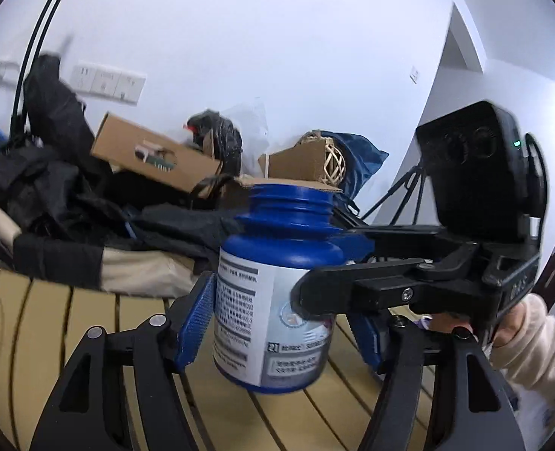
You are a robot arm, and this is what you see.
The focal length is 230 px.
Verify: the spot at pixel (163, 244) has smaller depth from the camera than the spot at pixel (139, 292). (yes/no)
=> No.
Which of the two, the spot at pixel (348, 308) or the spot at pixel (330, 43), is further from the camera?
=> The spot at pixel (330, 43).
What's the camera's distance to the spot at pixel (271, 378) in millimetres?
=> Approximately 82 millimetres.
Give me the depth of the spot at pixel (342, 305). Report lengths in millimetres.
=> Approximately 78 millimetres.
